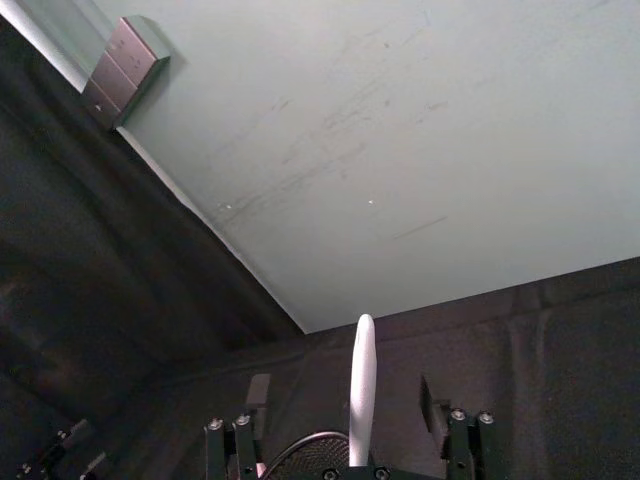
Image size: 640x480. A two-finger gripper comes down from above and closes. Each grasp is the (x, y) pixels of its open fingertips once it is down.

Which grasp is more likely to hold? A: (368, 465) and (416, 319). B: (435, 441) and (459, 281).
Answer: A

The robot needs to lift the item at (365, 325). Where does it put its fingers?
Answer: [[363, 400], [426, 370]]

